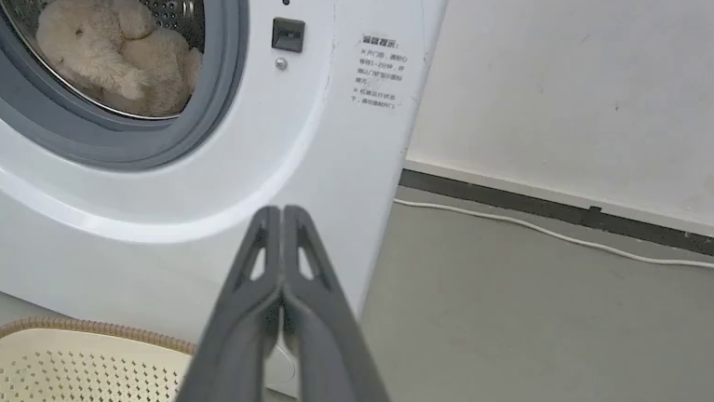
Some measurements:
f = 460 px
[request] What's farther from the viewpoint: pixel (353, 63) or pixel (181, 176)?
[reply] Pixel (181, 176)
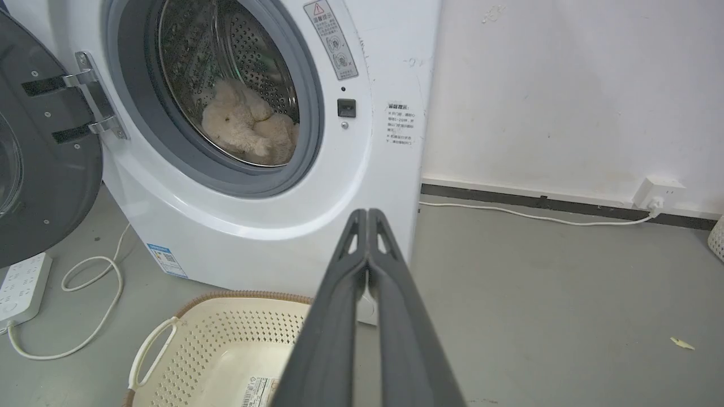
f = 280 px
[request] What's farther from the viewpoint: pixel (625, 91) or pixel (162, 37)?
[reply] Pixel (625, 91)
